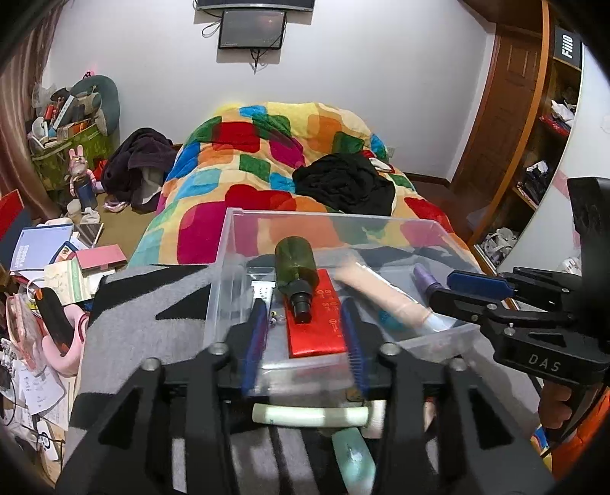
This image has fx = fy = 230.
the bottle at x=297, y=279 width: 4 cm
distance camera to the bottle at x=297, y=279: 20 cm
